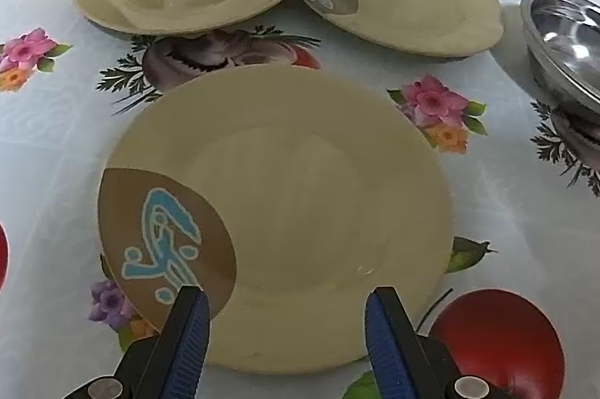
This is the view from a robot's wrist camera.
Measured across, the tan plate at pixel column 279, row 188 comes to 14.7 centimeters.
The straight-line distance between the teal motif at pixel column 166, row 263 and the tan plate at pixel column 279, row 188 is 6.0 centimeters.
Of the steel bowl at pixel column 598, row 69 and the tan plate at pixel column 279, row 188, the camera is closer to the tan plate.
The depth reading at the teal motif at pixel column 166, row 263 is 17.4 centimeters.
